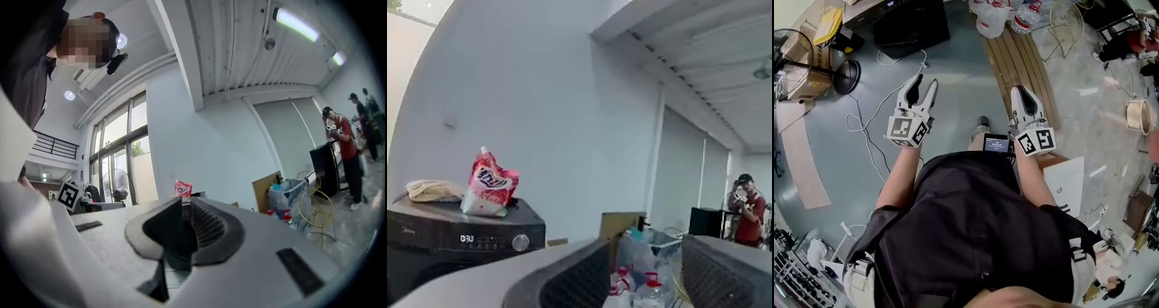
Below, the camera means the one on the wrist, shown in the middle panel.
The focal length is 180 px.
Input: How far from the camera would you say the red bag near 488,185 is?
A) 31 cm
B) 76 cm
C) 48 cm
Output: B) 76 cm
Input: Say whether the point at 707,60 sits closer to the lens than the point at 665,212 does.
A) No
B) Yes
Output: B) Yes
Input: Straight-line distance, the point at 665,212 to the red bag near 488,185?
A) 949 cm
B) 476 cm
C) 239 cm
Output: C) 239 cm
